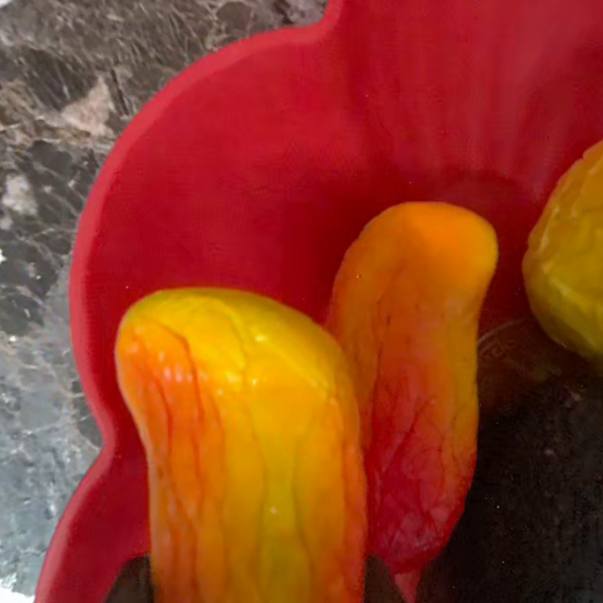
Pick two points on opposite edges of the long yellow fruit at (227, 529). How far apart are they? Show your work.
Physical span ≈ 2.8 cm
Opposite edges: (150, 534), (365, 521)
Apparent span = √((365 - 150)² + (534 - 521)²) = 215 px
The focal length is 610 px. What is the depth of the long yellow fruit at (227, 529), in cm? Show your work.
Depth = focal length × physical span / apparent span = 610 × 2.8 / 215 = 7.9 cm
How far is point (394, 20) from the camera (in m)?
0.140
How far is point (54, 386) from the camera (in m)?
0.161
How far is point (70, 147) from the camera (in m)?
0.166
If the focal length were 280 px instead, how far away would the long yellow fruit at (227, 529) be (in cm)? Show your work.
Depth = focal length × physical span / apparent span = 280 × 2.8 / 215 = 3.6 cm
